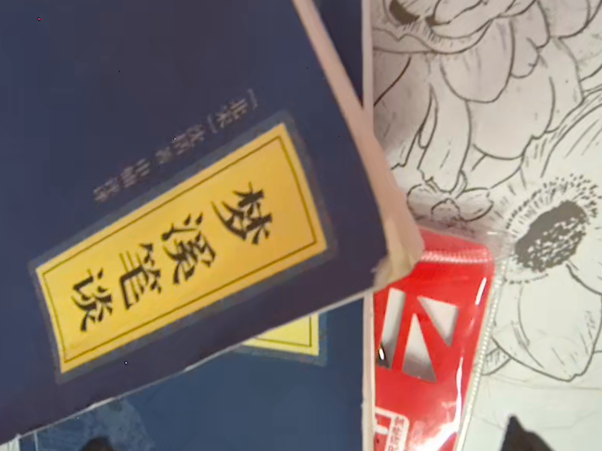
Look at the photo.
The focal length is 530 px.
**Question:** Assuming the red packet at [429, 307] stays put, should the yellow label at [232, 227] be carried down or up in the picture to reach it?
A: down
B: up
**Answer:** A

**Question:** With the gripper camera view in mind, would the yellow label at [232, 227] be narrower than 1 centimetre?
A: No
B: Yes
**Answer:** A

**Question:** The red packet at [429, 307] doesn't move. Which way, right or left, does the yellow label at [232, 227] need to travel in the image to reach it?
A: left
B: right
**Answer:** B

